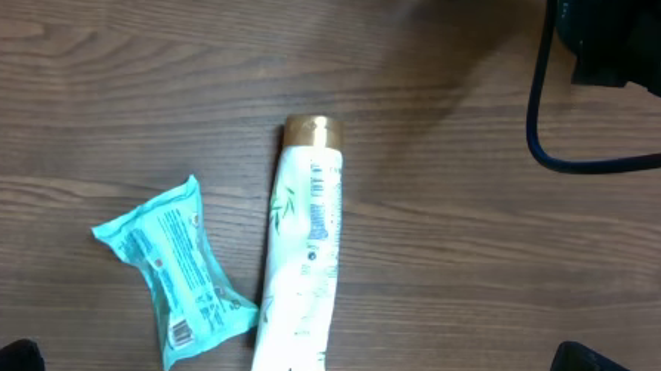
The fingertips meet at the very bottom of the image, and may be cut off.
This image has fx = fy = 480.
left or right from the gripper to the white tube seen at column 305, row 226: right
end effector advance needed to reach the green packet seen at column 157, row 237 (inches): 9
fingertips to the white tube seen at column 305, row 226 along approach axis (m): 0.25
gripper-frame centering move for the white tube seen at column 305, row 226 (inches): right by 1; down by 4
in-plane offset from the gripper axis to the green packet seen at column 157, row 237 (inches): left by 4; down by 4
